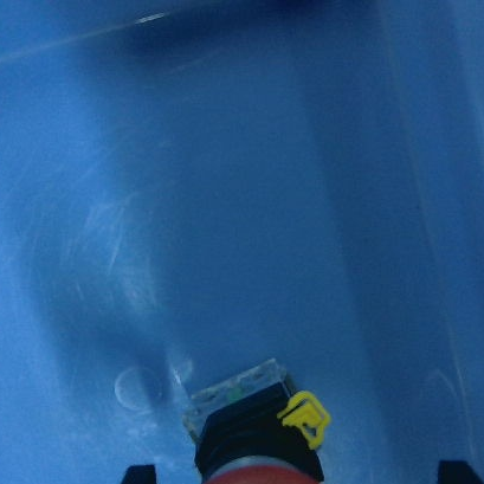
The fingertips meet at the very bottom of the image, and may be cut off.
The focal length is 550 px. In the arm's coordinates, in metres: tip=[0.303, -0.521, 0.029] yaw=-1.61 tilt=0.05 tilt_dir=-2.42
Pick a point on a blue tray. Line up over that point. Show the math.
Blue tray: at (136, 201)
Where the gripper would land: (284, 437)
Offset right in the image ≈ -0.046 m
Offset up in the image ≈ 0.082 m
Image right, in the arm's axes = (cos(yaw), sin(yaw)) = (cos(-1.61), sin(-1.61)) = (-0.039, -0.999)
Image up, in the arm's axes = (-sin(yaw), cos(yaw)) = (0.999, -0.039)
Move = offset right × image right + offset up × image up = -0.046 × (-0.039, -0.999) + 0.082 × (0.999, -0.039) = (0.084, 0.043) m
Goal = tip + move = (0.303, -0.521) + (0.084, 0.043) = (0.387, -0.478) m
Length of the move = √(0.084² + 0.043²) = 0.094 m
Lined up to begin with (within 0.02 m)? 0.094 ≥ 0.02, so no
